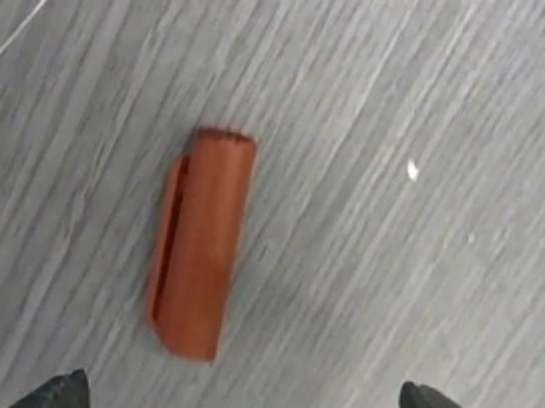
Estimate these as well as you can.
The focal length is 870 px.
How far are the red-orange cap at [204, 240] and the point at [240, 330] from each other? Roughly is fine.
approx. 24 mm
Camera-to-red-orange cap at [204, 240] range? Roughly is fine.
approx. 156 mm
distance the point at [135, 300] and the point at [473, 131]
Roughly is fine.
approx. 71 mm
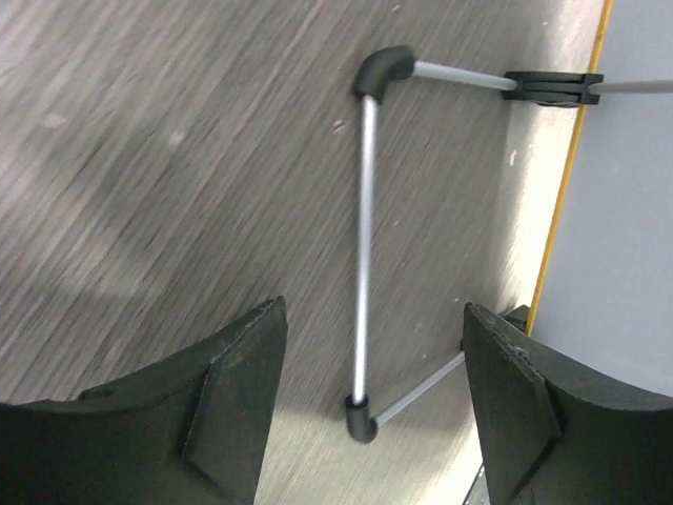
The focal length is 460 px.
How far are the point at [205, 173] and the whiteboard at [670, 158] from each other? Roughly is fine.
approx. 177 mm
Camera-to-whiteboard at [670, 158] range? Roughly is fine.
approx. 171 mm
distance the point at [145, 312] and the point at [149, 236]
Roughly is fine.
approx. 21 mm
